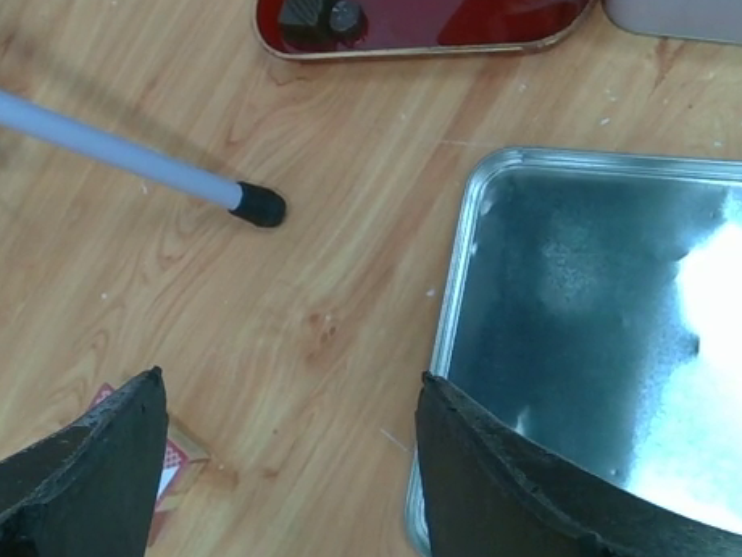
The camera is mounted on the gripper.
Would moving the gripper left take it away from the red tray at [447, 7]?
yes

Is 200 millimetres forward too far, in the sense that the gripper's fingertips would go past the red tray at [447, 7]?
no

